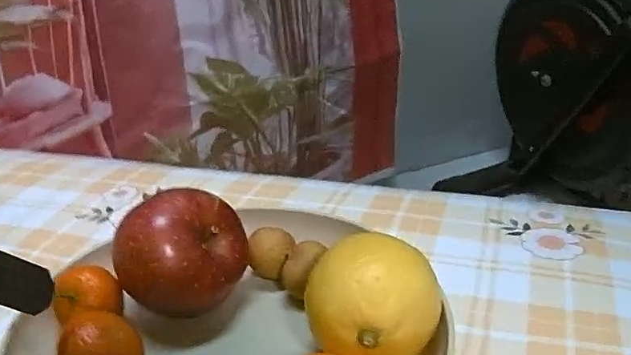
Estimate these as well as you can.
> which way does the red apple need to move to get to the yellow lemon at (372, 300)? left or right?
right
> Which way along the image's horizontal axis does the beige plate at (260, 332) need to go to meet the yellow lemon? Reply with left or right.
right
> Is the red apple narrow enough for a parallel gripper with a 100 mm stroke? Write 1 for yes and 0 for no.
1
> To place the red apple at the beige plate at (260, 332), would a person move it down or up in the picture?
down
